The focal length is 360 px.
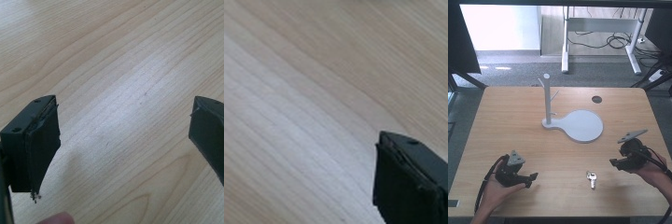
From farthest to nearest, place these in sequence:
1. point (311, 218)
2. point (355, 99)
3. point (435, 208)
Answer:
point (355, 99), point (311, 218), point (435, 208)

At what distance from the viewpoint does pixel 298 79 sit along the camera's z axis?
0.211 m

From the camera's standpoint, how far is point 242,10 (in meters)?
0.216

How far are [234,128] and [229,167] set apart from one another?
0.023 metres

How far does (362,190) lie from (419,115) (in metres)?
0.057

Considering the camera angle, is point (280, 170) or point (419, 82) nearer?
point (280, 170)

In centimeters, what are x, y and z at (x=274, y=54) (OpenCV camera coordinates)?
(-3.7, -3.4, 21.2)

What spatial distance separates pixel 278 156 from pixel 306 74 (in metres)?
0.052

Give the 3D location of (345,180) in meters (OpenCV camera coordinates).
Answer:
(0.005, 0.038, 0.200)

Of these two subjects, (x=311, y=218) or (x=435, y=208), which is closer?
(x=435, y=208)

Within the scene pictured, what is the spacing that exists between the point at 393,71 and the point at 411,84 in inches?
0.51

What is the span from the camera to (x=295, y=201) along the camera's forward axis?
0.190 metres

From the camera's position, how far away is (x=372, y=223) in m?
0.196

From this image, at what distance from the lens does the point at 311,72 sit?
0.214 meters

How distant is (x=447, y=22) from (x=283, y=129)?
125 mm

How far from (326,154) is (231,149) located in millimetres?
53

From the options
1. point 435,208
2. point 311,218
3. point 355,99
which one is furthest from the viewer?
point 355,99

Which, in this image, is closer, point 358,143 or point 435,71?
point 358,143

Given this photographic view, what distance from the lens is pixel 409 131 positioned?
8.52 inches

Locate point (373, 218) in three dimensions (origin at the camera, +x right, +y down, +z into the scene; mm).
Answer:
(20, 58, 197)

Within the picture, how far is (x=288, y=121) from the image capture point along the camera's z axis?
20.2 centimetres

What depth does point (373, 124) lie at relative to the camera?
213mm

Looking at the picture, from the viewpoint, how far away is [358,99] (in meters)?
0.215
